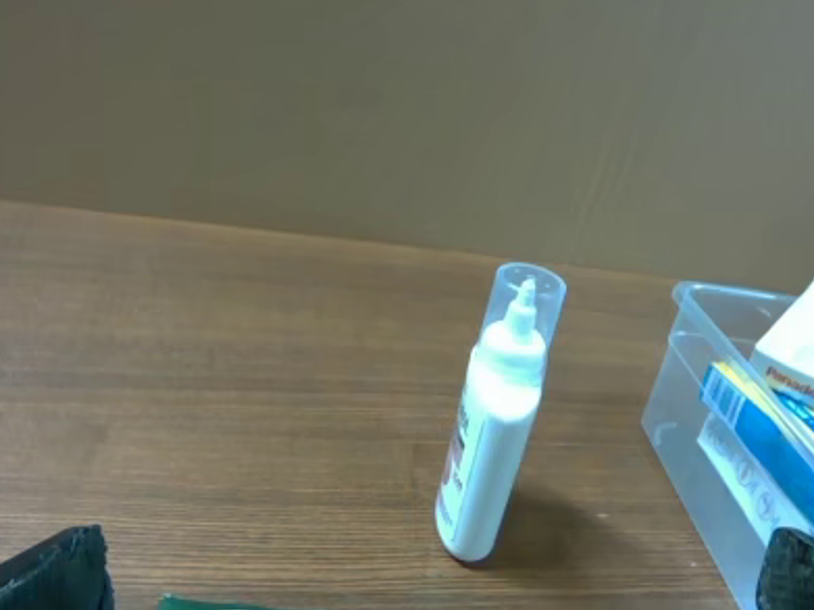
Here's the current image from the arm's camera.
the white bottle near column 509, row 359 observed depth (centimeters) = 27.5
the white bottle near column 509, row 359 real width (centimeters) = 3.0
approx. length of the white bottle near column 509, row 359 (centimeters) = 14.0
